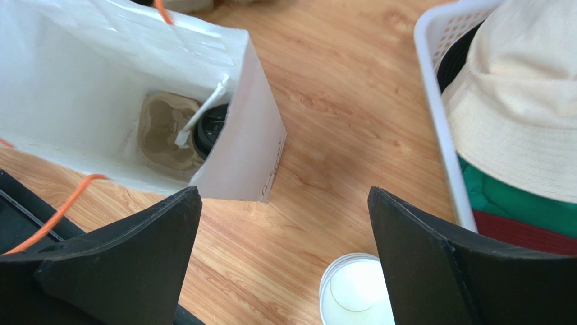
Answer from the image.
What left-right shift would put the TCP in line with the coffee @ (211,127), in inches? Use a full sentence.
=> The sideways correction needed to align the end effector with the coffee @ (211,127) is 3.3 in to the left.
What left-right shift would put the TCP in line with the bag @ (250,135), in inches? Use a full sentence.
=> The sideways correction needed to align the end effector with the bag @ (250,135) is 1.1 in to the left.
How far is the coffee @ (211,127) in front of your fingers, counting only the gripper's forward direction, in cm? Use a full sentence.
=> The approach depth from the fingertips to the coffee @ (211,127) is about 15.9 cm.
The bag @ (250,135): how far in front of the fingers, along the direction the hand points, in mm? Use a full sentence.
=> Along the tool axis, the bag @ (250,135) sits beyond the tool tip by 92 mm.
